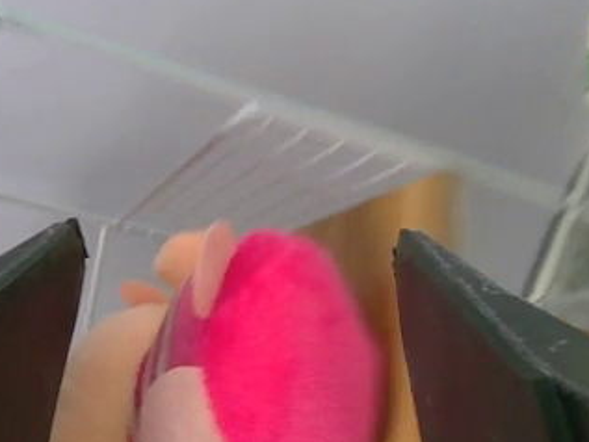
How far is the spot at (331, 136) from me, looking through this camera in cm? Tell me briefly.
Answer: Approximately 23.6 centimetres.
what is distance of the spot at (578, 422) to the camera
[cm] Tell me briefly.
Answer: 6.6 centimetres or so.
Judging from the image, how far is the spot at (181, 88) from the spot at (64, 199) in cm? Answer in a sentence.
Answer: I get 9.7 centimetres.
